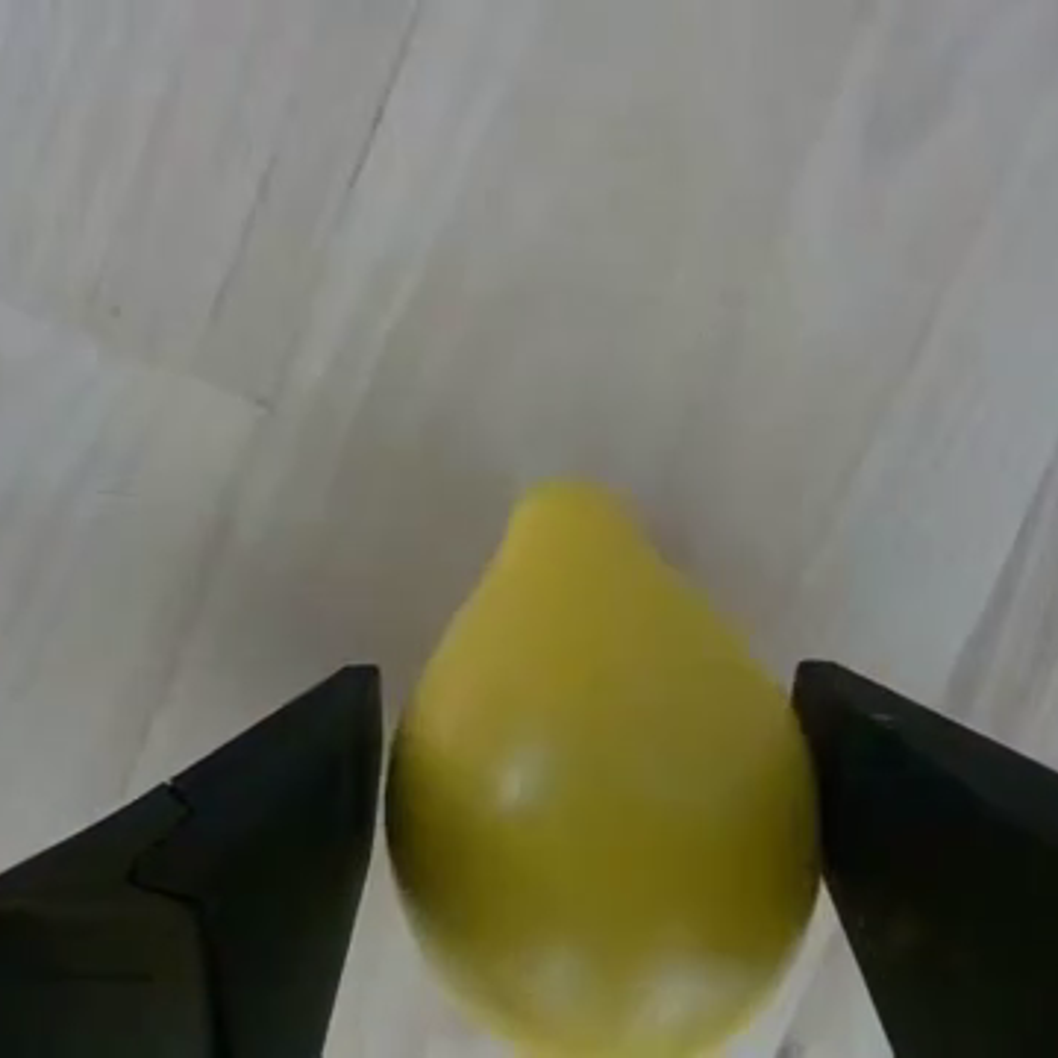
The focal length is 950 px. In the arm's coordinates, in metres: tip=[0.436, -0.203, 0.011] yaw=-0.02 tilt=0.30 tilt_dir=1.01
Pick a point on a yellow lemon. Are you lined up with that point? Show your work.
Yellow lemon: at (601, 794)
Going straight down, the gripper lands at: (563, 704)
Offset right in the image ≈ -0.004 m
Offset up in the image ≈ -0.001 m
Image right, in the arm's axes = (cos(yaw), sin(yaw)) = (cos(-0.02), sin(-0.02)) = (1.000, -0.020)
Image up, in the arm's axes = (-sin(yaw), cos(yaw)) = (0.020, 1.000)
Move = offset right · image right + offset up · image up = -0.004 · (1.000, -0.020) + (-0.001) · (0.020, 1.000) = (-0.004, -0.001) m
Goal = tip + move = (0.436, -0.203) + (-0.004, -0.001) = (0.432, -0.204) m
Length of the move = √((-0.004)² + (-0.001)²) = 0.004 m
Lined up (within 0.02 m)? 0.004 < 0.02, so yes
